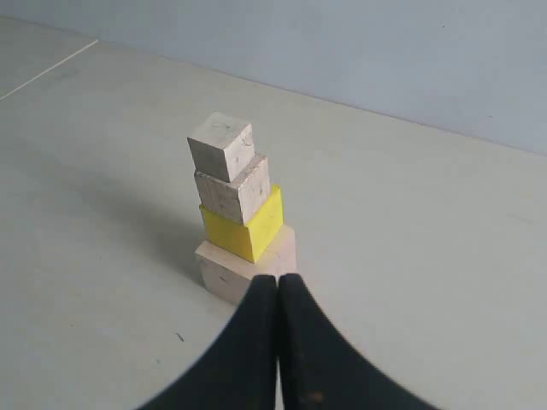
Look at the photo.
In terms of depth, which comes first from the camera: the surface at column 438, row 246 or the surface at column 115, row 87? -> surface at column 438, row 246
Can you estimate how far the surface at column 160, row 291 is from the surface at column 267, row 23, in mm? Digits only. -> 489
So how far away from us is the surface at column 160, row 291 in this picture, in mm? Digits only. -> 522
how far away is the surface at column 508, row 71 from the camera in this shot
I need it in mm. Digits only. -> 581
